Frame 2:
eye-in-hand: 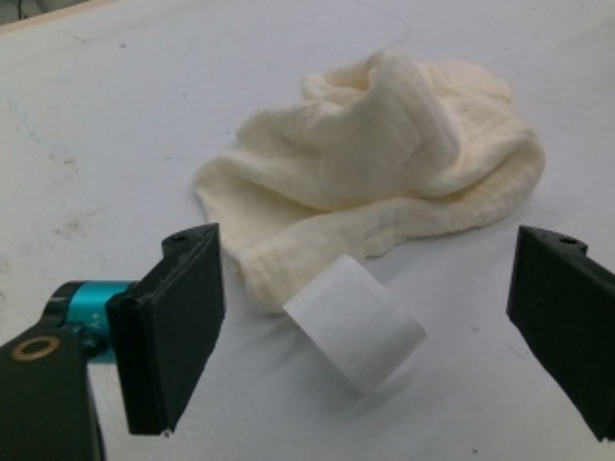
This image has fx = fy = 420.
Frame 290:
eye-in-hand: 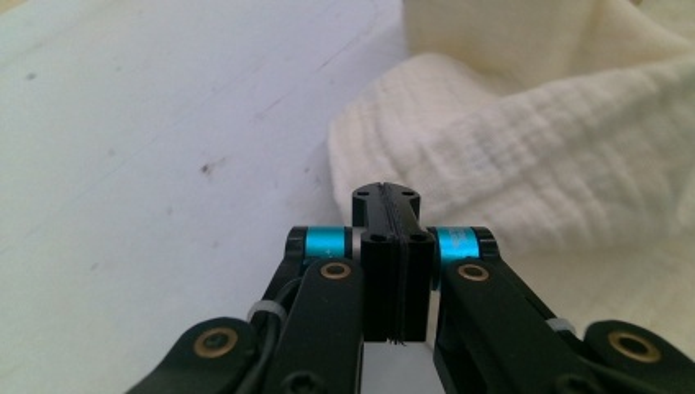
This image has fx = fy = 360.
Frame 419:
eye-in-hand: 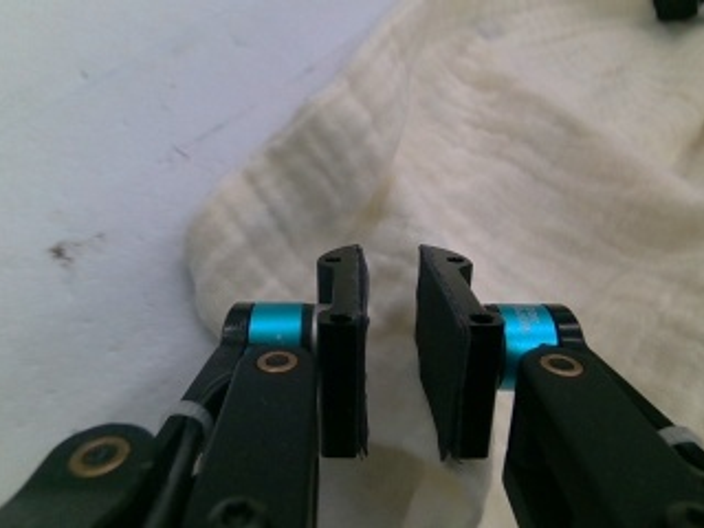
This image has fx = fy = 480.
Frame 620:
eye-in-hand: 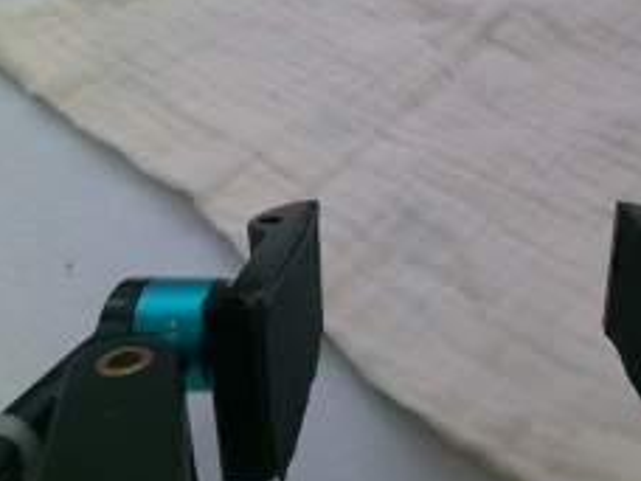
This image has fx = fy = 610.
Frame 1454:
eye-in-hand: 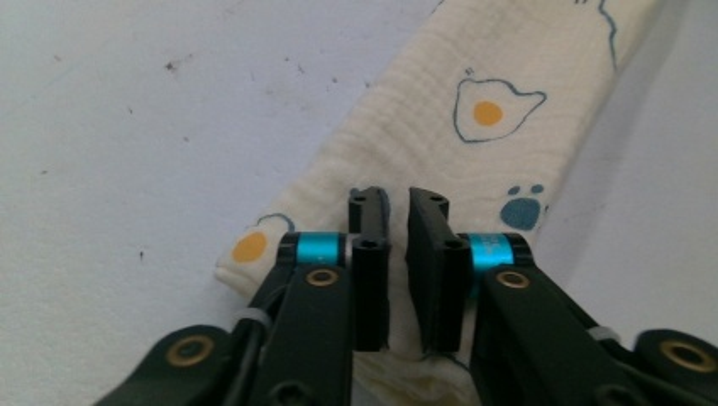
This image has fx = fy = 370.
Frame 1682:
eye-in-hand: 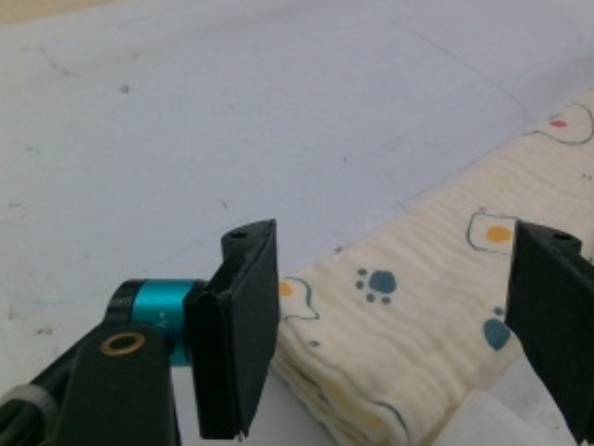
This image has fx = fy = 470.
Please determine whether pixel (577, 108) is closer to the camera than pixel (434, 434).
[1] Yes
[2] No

2

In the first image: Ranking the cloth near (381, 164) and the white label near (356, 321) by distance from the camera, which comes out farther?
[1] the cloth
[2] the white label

1

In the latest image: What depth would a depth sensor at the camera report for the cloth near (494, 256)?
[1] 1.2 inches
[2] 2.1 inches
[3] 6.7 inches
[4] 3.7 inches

3

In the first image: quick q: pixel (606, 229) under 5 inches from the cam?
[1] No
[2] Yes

1

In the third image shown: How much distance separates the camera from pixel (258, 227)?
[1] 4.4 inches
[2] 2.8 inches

1

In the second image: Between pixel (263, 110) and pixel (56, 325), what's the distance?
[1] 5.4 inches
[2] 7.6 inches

1

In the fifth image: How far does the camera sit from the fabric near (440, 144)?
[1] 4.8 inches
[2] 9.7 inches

1

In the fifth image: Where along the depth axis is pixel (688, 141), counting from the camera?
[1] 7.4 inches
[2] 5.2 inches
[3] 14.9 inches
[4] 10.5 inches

2

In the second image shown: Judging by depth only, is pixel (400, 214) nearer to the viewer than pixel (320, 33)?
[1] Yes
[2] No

1

